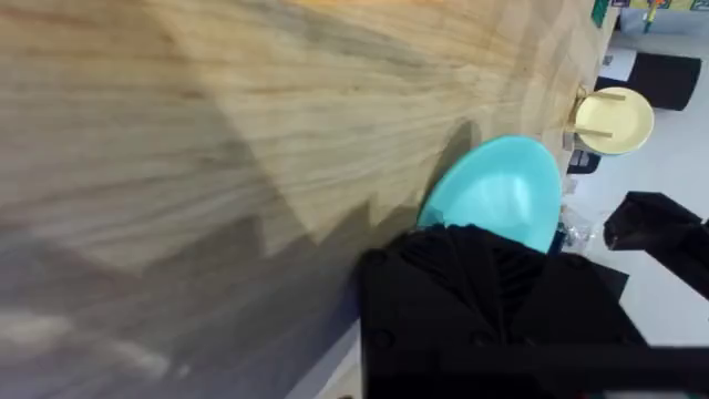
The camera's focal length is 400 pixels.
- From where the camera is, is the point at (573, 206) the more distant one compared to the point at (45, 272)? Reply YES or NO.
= YES.
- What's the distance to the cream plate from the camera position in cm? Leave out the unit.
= 67.9
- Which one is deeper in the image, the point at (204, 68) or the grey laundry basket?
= No grey laundry basket in view.
